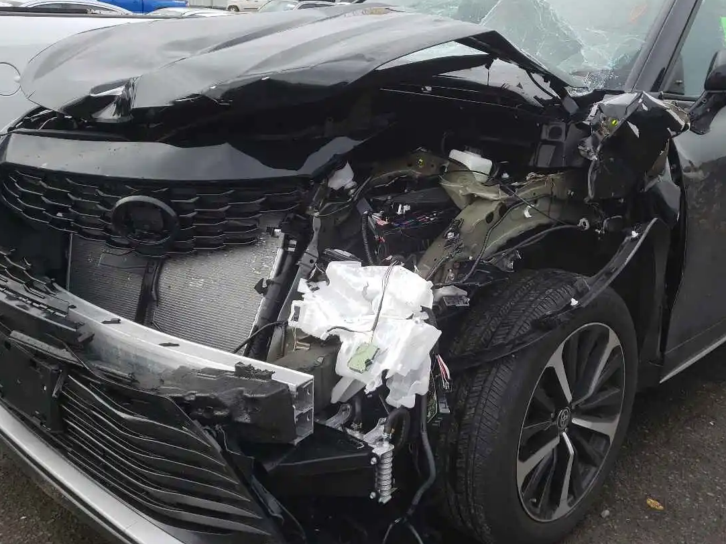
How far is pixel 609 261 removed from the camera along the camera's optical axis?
2671 millimetres

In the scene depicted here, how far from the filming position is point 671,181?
273 cm

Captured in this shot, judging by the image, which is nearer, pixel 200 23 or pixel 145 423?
pixel 145 423

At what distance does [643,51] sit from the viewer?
115 inches

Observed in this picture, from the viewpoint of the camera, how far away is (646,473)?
3.14 metres

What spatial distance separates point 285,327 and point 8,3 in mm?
12171

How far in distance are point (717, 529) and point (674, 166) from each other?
1262 millimetres

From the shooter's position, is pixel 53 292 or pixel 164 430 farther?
pixel 53 292

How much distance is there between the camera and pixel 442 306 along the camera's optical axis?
2.25 m

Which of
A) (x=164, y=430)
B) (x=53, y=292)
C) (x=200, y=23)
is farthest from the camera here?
(x=200, y=23)

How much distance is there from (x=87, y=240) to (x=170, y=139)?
0.47 m

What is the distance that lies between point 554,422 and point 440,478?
44cm

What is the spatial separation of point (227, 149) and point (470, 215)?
0.70m

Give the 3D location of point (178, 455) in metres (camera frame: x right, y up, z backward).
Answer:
(-0.43, -0.43, -1.99)

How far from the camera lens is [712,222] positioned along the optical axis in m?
2.95

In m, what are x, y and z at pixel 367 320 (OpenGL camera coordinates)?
(0.01, -0.12, -2.02)

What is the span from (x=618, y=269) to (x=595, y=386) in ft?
1.27

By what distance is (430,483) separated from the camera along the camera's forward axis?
2153mm

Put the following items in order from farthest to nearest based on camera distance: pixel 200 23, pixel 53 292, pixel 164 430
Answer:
pixel 200 23, pixel 53 292, pixel 164 430

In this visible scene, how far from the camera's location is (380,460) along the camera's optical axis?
1995mm

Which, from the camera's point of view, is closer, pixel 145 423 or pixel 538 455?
pixel 145 423

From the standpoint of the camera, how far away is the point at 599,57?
2994 mm

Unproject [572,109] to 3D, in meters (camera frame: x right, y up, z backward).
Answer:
(0.64, 0.49, -2.51)
